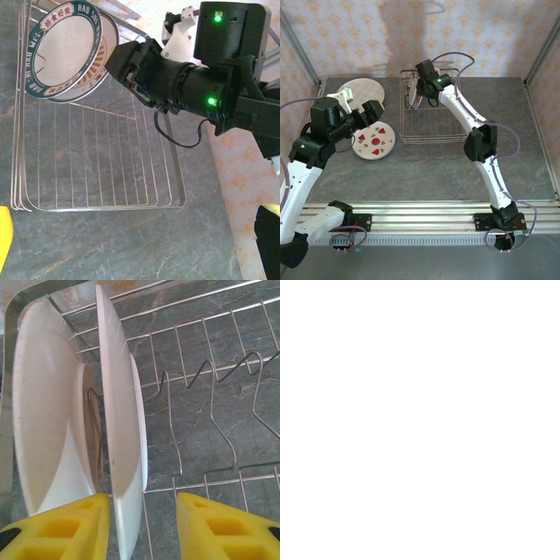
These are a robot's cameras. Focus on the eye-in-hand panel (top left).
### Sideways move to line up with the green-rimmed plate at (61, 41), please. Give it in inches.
left 4.9 inches

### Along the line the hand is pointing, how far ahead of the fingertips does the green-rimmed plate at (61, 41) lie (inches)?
15.8 inches

